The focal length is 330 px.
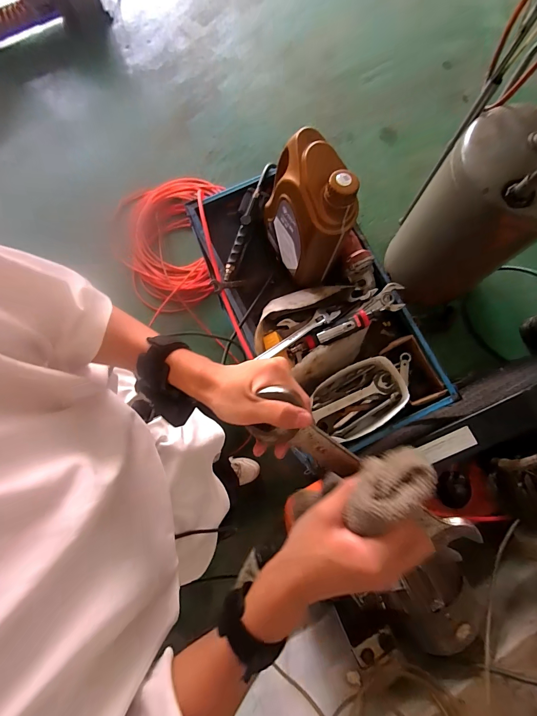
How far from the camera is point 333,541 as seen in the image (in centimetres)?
26.0

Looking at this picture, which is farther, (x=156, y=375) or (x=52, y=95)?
(x=52, y=95)

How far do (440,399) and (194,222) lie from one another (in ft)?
2.277

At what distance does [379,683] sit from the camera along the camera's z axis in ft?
2.378

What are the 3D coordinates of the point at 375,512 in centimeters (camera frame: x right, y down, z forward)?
(8.0, 11.5, 24.2)

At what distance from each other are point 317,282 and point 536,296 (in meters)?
1.252

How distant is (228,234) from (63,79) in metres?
1.890

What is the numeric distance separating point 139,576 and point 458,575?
2.224ft

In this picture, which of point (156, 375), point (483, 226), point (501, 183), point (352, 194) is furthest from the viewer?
point (483, 226)

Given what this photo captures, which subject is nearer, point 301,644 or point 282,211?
point 282,211

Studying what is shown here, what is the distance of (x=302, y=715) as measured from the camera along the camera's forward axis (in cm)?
82.5

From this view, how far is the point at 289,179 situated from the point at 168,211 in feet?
4.101

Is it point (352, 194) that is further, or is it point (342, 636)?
point (342, 636)

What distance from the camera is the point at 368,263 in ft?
2.385

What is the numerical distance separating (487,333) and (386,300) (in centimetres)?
119.8

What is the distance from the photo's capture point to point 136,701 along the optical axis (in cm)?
27.1

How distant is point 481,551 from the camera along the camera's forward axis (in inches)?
30.83

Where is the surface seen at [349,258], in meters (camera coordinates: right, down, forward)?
(0.180, -0.222, 0.725)

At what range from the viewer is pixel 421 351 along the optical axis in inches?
28.57

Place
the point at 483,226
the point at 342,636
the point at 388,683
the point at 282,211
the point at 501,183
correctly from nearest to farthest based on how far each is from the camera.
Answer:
the point at 282,211 < the point at 388,683 < the point at 501,183 < the point at 483,226 < the point at 342,636

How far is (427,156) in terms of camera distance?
1.619 m

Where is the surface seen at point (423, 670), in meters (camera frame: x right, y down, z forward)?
(0.337, 0.678, 0.707)

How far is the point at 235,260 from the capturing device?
75.2 centimetres
